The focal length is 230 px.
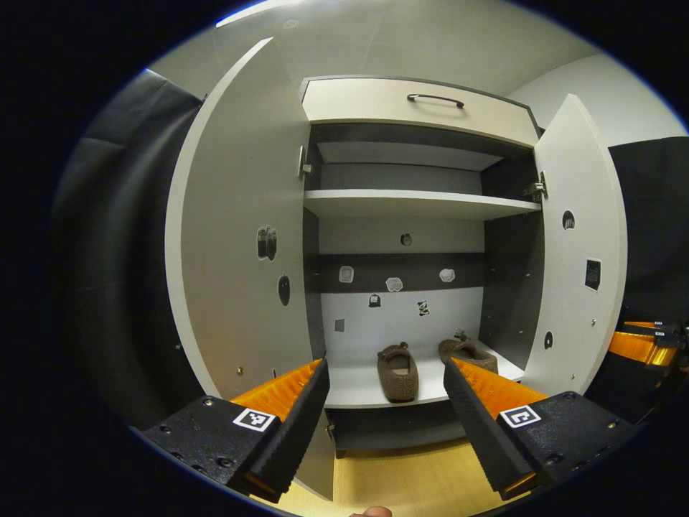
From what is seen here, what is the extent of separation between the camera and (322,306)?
0.62 m

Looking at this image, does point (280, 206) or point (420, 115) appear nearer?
point (280, 206)

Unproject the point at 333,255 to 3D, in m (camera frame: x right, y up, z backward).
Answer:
(-0.030, 0.008, -0.613)

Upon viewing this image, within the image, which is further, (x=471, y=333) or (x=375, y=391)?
(x=471, y=333)

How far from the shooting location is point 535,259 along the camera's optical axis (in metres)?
0.36

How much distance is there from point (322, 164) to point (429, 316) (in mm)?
579

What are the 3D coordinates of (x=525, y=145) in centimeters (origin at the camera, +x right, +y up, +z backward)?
(37.0, 28.6, -31.9)

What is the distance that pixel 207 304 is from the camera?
0.376 feet

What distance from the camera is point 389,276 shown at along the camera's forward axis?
0.61 m

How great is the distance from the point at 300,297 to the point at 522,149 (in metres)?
0.55

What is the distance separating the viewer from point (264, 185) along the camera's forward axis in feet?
0.65

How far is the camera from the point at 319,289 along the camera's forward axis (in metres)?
0.59

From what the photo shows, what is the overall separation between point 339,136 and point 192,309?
43.2 cm

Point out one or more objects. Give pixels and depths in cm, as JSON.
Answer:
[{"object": "bottom shelf", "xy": [356, 384], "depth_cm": 43.5}, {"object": "shoe cabinet", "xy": [420, 205], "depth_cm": 41.7}]

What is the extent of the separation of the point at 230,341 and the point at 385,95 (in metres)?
0.47

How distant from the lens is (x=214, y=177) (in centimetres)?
12.0

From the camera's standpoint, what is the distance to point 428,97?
309 millimetres

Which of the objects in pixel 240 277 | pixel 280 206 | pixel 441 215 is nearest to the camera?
pixel 240 277
